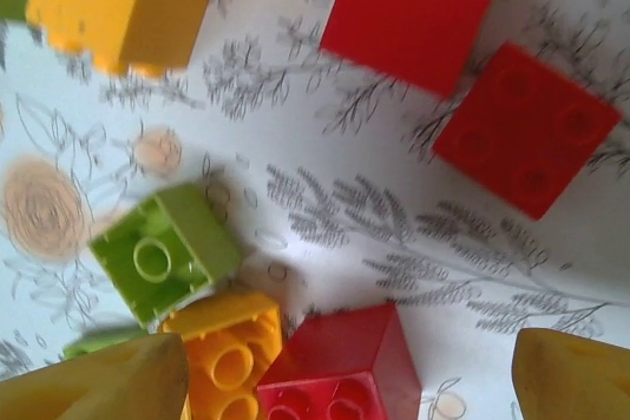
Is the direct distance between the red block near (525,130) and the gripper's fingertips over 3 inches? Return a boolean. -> false
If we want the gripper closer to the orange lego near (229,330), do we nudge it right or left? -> left
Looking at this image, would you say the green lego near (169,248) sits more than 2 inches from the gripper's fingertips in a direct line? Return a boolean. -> true
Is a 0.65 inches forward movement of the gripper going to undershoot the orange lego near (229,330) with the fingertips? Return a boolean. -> true
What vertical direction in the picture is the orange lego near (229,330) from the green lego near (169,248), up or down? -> down
